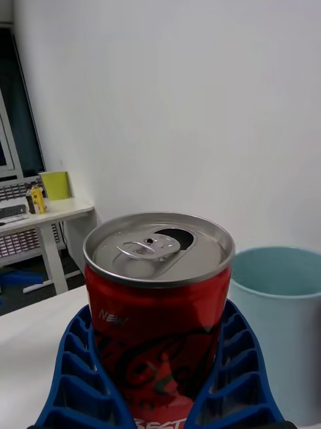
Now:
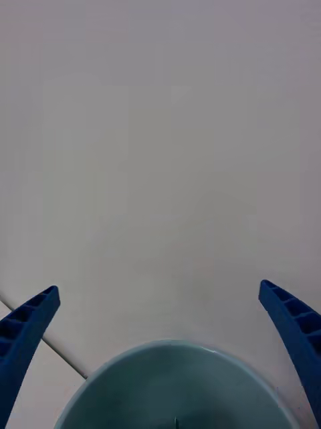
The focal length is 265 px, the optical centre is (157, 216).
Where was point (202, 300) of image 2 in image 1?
[295, 222]
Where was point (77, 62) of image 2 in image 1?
[230, 113]
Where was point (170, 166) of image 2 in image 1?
[277, 155]
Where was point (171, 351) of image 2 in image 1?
[278, 250]
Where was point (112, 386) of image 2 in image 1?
[247, 263]
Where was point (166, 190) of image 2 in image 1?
[275, 167]
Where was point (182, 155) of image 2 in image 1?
[283, 149]
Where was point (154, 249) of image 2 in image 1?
[269, 199]
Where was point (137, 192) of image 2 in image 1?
[260, 171]
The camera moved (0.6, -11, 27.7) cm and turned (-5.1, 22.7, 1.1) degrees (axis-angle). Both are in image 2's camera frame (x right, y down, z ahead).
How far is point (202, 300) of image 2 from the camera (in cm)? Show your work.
Same point in image 1: (295, 222)
Lens distortion: small
Without the rotation = (295, 222) rotated by (5.1, -22.7, -1.1) degrees = (179, 197)
Disparity in y = 197 - 300 = -103 px
Pixels from centre = 197 - 216 = -19 px
Depth = (focal length * move down - pixels from centre * move ahead) / disparity = (265 * (-11) - (-19) * 27.7) / (-103) = (-2915 - (-526.3)) / (-103) = -2388.7 / (-103) = 23.2 cm
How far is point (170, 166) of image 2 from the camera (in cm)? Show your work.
Same point in image 1: (277, 155)
Lens distortion: small
Without the rotation = (277, 155) rotated by (5.1, -22.7, -1.1) degrees = (165, 135)
Disparity in y = 135 - 166 = -31 px
Pixels from centre = 135 - 216 = -81 px
Depth = (focal length * move down - pixels from centre * move ahead) / disparity = (265 * (-11) - (-81) * 27.7) / (-31) = (-2915 - (-2243.7)) / (-31) = -671.3 / (-31) = 21.7 cm
